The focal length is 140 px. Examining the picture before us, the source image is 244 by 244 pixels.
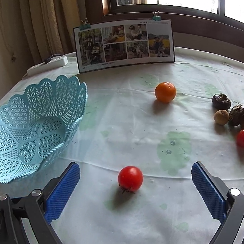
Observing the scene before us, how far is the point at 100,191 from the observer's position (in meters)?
0.14

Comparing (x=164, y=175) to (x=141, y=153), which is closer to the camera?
(x=164, y=175)

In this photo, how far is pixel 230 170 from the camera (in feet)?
0.43

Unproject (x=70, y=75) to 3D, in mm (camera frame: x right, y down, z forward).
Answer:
(-157, -141, 385)

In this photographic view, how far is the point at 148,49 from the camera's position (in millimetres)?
367

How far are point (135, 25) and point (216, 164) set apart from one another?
396 mm

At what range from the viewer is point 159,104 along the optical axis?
239 mm

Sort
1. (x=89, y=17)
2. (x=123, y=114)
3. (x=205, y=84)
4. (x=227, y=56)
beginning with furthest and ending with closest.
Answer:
(x=89, y=17) > (x=227, y=56) > (x=205, y=84) > (x=123, y=114)

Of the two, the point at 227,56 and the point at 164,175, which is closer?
the point at 164,175

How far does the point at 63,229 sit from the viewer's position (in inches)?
4.32

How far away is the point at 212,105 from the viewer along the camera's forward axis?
22.5cm

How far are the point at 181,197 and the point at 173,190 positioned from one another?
1.3cm

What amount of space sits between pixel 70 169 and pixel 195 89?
0.930ft

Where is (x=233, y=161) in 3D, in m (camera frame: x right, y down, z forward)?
(0.153, 0.055, 0.139)

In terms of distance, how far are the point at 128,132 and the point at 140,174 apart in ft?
0.25

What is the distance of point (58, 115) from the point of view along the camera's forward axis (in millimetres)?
243

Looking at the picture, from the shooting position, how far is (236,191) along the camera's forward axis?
53 millimetres

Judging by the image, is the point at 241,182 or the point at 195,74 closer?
the point at 241,182

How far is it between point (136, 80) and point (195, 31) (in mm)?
613

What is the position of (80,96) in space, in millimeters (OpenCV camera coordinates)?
(-66, -41, 211)

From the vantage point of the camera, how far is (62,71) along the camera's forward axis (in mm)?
419

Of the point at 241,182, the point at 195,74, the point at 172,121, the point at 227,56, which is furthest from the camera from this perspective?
the point at 227,56

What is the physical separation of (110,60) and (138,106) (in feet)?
0.70
